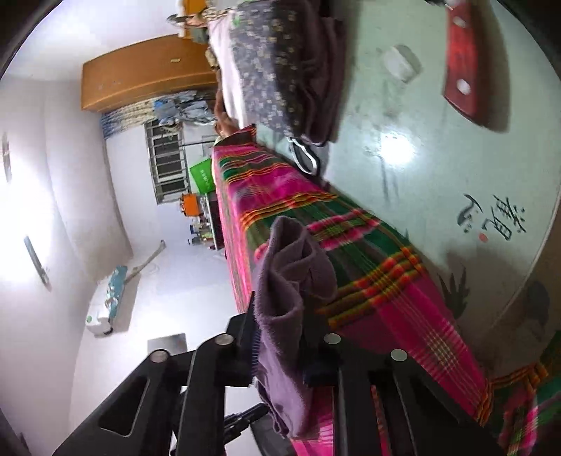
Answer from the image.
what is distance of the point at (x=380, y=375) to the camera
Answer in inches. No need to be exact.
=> Roughly 2in from the viewpoint.
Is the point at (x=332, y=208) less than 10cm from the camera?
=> nope
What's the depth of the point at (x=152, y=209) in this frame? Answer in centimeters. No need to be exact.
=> About 272cm from the camera.
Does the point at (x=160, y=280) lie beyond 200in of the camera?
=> nope
